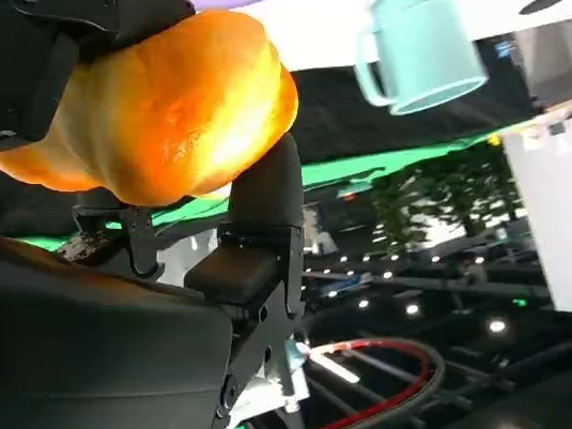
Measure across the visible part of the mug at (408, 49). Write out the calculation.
Actual span: about 9.5 cm
Edges: (355, 75), (463, 24)
Span in pixels = sqrt((463 - 355)^2 + (75 - 24)^2) = 119 px
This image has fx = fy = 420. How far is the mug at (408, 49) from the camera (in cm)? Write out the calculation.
Distance from the camera = focal length * actual span / span in pixels = 420 * 9.5 / 119 = 33.5 cm
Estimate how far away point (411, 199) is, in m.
3.892
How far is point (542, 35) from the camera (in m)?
1.604
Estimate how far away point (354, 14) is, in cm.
37.5
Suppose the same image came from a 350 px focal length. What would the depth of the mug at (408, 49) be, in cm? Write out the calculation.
Distance from the camera = focal length * actual span / span in pixels = 350 * 9.5 / 119 = 27.9 cm
